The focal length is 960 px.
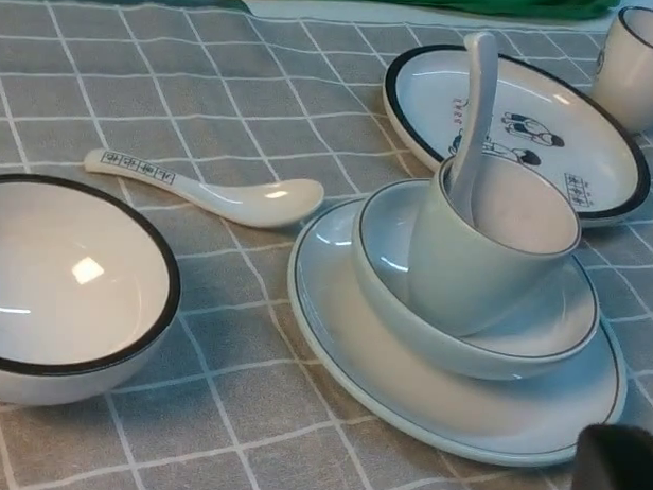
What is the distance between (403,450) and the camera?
0.435 metres

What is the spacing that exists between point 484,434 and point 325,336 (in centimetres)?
8.6

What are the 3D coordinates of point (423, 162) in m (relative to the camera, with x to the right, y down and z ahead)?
(0.060, -0.051, 0.600)

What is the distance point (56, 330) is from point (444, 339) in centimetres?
17.0

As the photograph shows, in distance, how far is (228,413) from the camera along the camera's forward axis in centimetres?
42.4

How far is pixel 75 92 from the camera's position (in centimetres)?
55.5

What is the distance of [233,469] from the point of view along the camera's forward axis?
0.403 m

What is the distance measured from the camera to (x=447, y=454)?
0.446 m

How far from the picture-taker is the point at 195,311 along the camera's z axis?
460mm

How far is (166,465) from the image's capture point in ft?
1.291

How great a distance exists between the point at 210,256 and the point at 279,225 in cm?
4.4

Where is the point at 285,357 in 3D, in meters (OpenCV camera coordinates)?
(-0.020, 0.054, 0.456)

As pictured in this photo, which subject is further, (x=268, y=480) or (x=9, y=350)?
(x=268, y=480)

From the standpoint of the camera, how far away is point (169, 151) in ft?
1.787

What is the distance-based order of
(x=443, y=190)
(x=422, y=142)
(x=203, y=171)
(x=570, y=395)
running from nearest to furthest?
1. (x=443, y=190)
2. (x=570, y=395)
3. (x=203, y=171)
4. (x=422, y=142)

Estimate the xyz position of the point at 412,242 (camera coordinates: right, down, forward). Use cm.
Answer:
(4.2, -0.1, 46.4)

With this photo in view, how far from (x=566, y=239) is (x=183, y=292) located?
18.4 cm

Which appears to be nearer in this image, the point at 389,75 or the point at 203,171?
the point at 203,171

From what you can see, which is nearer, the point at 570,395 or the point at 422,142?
the point at 570,395

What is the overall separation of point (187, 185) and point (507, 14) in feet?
1.395

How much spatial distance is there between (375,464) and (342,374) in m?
0.042

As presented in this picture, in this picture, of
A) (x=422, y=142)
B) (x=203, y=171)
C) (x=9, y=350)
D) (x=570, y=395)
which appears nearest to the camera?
(x=9, y=350)

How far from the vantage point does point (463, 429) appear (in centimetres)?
44.7
